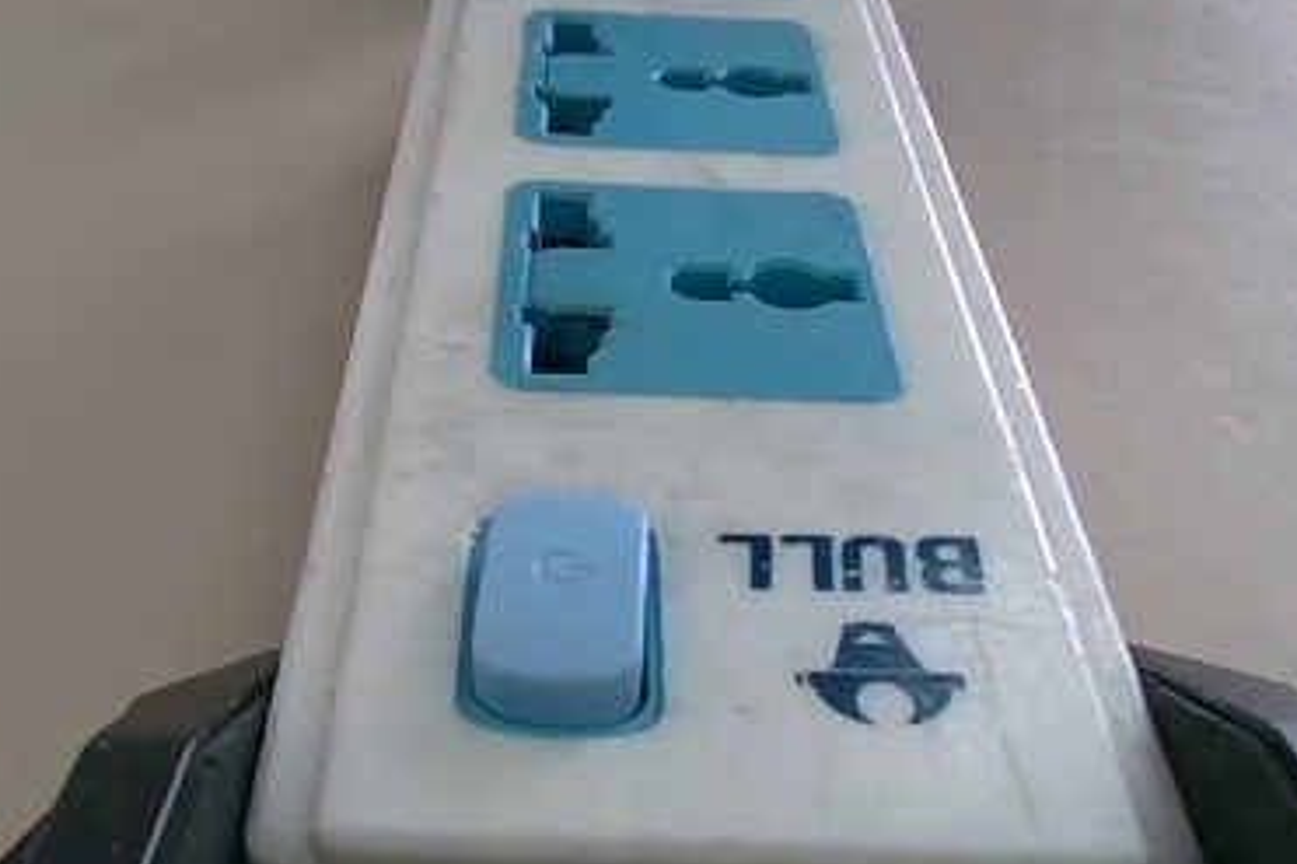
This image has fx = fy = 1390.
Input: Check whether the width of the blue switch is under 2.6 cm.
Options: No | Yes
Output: Yes
